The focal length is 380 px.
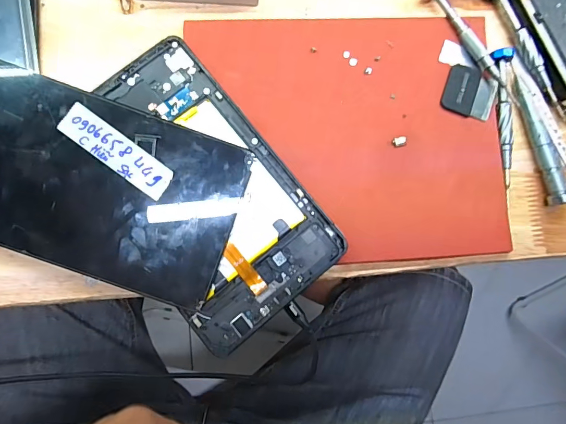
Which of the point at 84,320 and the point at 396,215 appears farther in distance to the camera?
the point at 84,320

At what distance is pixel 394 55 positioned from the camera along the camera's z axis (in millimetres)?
304

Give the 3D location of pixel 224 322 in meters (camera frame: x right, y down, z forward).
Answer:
(-0.042, 0.078, 0.270)

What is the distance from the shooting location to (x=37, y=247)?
25.1cm

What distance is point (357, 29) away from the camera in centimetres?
30.2

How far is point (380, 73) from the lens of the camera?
0.991 ft

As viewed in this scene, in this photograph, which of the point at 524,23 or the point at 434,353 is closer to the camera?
the point at 524,23

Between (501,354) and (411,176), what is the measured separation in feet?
3.134

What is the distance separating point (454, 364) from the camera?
1.057 m

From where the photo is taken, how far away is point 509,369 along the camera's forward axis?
3.343 ft

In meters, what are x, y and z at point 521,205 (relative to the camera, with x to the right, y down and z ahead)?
(0.194, -0.006, 0.318)

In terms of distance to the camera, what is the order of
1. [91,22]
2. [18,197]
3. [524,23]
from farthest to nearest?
[524,23] → [91,22] → [18,197]

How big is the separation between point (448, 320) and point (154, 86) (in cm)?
41.7

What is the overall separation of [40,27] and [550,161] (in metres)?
0.413

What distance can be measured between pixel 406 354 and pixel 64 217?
0.391 meters

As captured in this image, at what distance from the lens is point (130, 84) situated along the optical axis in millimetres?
273

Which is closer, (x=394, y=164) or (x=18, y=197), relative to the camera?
(x=18, y=197)

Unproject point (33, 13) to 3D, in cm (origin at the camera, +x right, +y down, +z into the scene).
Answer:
(-18.9, -15.0, 26.6)

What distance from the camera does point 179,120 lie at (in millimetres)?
274

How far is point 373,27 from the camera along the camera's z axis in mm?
304

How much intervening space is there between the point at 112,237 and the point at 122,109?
93 millimetres

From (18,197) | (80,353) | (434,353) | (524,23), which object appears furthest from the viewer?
(434,353)

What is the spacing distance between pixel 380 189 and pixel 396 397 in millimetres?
283
